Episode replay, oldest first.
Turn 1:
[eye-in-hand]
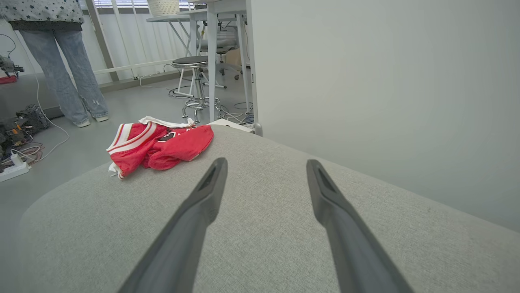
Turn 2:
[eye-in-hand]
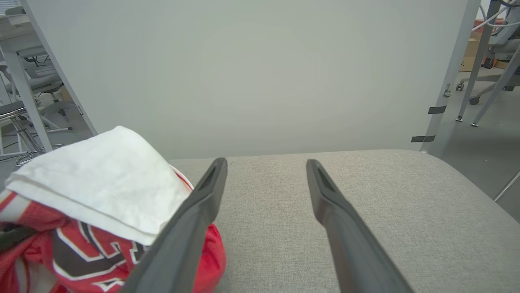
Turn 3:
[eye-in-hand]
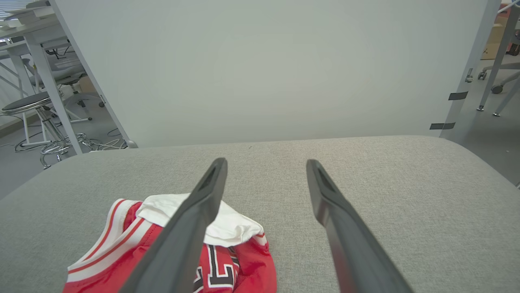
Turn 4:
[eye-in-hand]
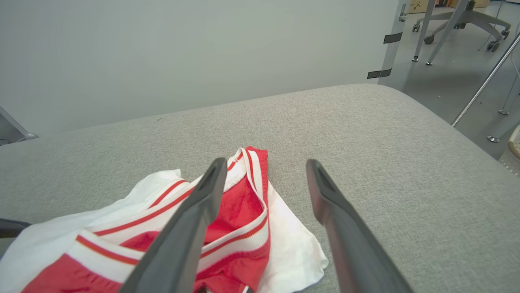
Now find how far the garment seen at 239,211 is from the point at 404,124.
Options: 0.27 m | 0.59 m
0.27 m
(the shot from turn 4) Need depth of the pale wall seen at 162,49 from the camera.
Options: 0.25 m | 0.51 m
0.51 m
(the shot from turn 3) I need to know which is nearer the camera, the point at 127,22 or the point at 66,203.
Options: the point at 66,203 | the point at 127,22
the point at 66,203
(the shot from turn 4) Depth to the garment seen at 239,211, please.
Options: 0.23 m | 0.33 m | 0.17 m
0.17 m
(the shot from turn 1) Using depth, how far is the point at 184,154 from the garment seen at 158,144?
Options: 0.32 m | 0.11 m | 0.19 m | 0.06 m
0.06 m
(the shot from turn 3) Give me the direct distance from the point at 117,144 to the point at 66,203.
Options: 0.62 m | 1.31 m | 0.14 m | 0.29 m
1.31 m
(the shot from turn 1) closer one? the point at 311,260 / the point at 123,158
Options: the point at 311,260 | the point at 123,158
the point at 311,260
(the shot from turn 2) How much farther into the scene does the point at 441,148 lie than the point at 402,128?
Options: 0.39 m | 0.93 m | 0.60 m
0.60 m
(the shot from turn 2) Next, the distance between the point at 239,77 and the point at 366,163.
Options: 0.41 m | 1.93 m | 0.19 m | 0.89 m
0.41 m
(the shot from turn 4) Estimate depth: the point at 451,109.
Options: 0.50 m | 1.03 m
1.03 m
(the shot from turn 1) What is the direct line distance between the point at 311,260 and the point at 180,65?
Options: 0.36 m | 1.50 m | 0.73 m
1.50 m
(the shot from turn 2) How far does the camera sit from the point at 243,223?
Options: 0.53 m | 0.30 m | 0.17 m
0.30 m
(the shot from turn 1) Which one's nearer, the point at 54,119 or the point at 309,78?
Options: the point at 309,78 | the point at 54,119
the point at 309,78
